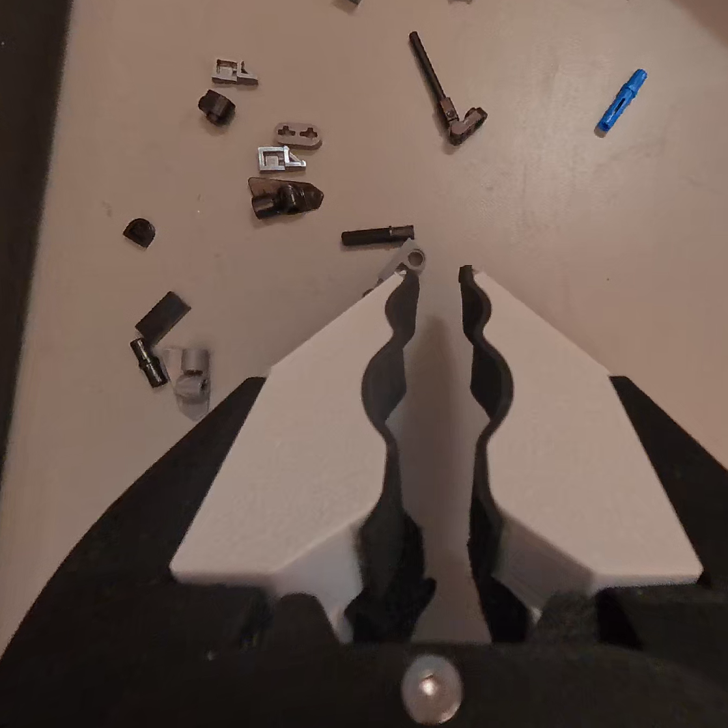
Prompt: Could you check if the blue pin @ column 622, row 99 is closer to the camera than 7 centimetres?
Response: no

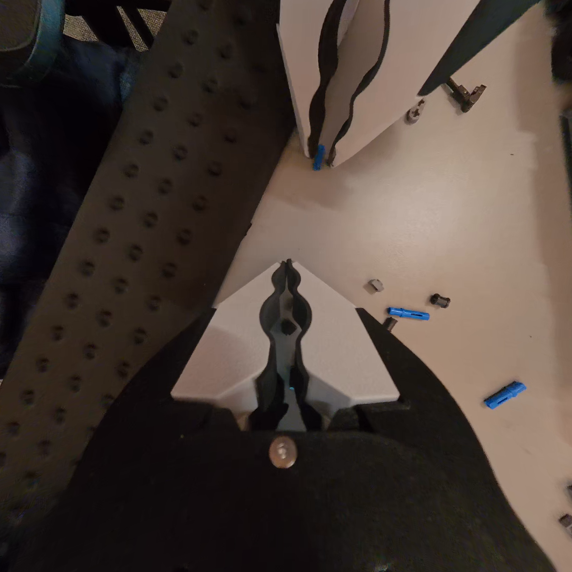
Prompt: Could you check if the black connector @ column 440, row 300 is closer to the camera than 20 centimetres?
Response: yes

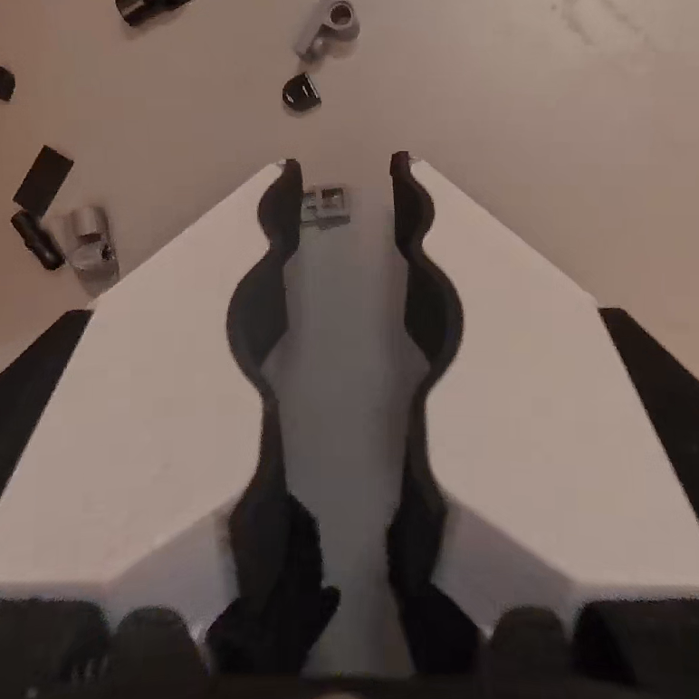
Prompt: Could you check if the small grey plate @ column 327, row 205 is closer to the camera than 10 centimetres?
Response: no

